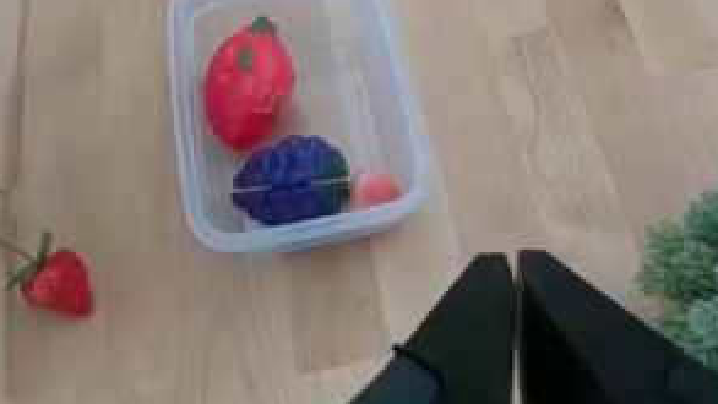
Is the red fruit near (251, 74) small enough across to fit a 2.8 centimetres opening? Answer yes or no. No
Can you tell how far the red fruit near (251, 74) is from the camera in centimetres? Approximately 42.7 centimetres
